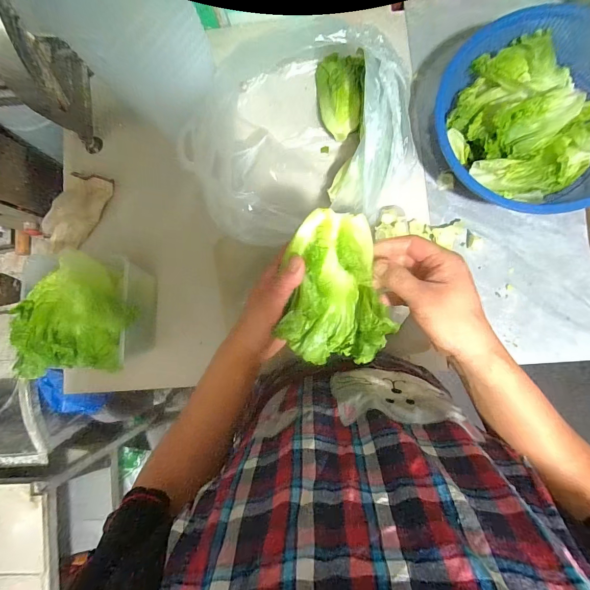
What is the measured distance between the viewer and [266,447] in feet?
0.97

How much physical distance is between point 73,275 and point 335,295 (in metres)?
0.43

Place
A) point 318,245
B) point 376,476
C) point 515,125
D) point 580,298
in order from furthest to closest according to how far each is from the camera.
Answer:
point 580,298, point 515,125, point 318,245, point 376,476

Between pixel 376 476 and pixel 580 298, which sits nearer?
pixel 376 476

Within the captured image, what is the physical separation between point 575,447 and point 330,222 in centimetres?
31.9

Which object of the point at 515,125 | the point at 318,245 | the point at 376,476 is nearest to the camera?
the point at 376,476

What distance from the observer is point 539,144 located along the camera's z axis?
554mm

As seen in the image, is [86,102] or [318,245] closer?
[318,245]

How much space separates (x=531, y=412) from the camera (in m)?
0.31

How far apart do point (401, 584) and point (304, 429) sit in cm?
13.0

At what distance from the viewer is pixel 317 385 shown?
37.4 cm

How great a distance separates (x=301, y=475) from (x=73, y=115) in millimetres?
797

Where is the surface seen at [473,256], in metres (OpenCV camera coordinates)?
(0.351, -0.076, 0.638)

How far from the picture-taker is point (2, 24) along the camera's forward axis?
444 millimetres

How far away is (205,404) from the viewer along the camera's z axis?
0.37m

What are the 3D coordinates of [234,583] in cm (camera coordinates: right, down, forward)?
(-3.5, 16.6, 18.7)

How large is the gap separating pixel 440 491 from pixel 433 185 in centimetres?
59.4

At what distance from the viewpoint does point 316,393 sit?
13.91 inches

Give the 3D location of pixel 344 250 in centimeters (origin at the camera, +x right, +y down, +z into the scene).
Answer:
(5.3, -4.7, 34.3)

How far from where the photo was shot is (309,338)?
37.2 cm

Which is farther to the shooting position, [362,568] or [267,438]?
[267,438]

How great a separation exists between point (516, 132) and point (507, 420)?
0.49 m

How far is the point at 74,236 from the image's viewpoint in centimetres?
68.8
